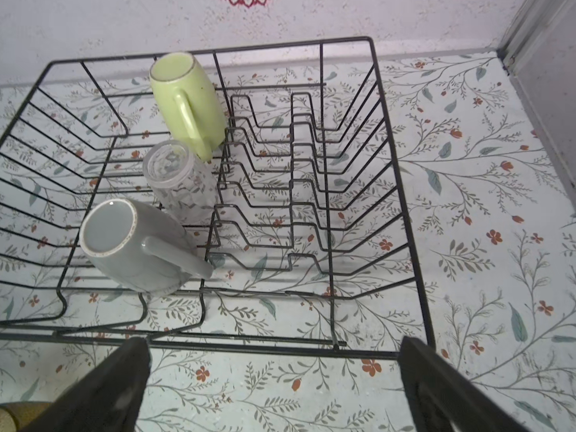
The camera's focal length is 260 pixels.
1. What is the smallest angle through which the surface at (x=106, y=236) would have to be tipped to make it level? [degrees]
11
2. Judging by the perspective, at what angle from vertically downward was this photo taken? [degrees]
25
